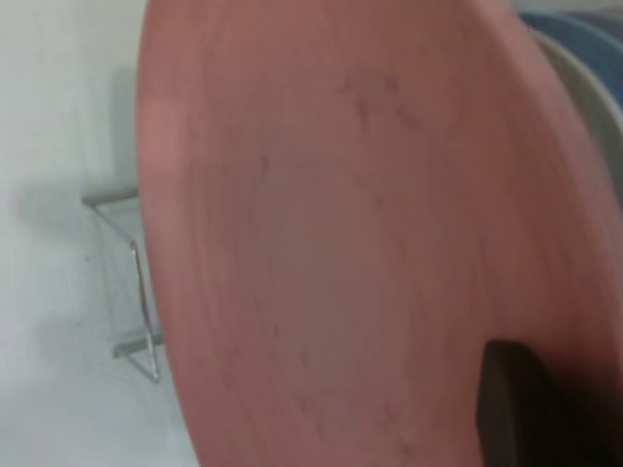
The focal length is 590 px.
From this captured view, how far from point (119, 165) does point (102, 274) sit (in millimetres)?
61

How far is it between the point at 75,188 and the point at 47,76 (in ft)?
0.195

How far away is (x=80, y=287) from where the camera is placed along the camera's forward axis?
325 millimetres

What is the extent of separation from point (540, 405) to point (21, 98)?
0.971 ft

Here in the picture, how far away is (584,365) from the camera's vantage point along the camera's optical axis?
0.105 metres

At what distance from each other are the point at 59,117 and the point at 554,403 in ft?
0.954

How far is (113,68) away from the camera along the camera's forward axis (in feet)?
1.068

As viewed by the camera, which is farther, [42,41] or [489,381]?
[42,41]

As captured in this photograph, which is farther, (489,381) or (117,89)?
(117,89)

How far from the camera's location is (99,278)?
0.329m

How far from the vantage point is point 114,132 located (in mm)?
328

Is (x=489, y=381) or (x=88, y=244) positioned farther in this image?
(x=88, y=244)

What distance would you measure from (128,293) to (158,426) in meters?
0.082

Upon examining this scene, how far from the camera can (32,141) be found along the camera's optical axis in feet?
1.019

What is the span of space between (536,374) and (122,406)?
283mm

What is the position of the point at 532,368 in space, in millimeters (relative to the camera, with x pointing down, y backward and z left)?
(24, -110, -42)

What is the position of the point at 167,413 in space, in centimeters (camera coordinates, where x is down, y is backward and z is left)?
(10.3, -35.1, 8.2)

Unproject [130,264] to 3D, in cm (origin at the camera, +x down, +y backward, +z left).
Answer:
(1.5, -33.6, 9.9)

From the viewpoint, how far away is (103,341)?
13.10 inches

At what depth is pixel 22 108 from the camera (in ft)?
1.009

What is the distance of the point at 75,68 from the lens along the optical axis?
1.041ft
